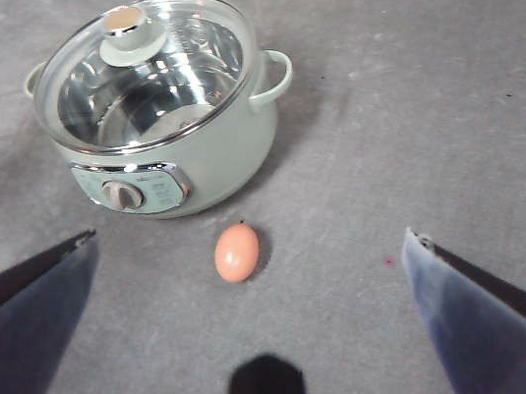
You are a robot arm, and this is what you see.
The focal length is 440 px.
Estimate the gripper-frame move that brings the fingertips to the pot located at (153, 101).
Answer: 13.1 centimeters left, 6.1 centimeters down, 41.7 centimeters forward
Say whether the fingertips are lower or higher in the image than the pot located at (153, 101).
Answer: lower
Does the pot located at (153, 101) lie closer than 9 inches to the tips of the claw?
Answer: no
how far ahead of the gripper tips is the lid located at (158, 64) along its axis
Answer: 40.2 centimeters
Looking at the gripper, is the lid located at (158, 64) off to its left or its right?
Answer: left
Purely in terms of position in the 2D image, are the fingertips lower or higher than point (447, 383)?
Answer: higher
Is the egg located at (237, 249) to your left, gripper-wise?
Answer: yes
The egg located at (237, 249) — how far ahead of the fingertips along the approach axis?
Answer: 24.5 centimeters
